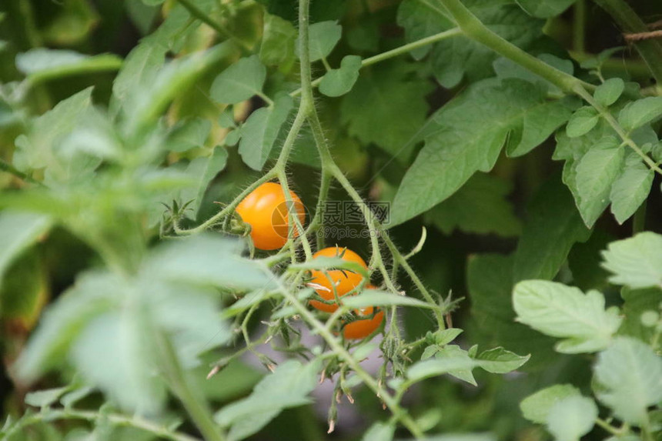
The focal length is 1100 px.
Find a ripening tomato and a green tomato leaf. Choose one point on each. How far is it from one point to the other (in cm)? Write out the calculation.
Ripening tomato: at (269, 215), depth ≈ 41.4 cm
Green tomato leaf: at (466, 141), depth ≈ 42.7 cm
Offset in the image plane ≈ 8.1 cm
Depth offset = 42.7 − 41.4 = 1.3 cm
Distance = √(offset in the image plane² + depth offset²) = √(8.1² + 1.3²) = 8.2 cm
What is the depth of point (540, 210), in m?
0.457
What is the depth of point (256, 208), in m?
0.417
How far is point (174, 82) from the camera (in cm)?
25.6
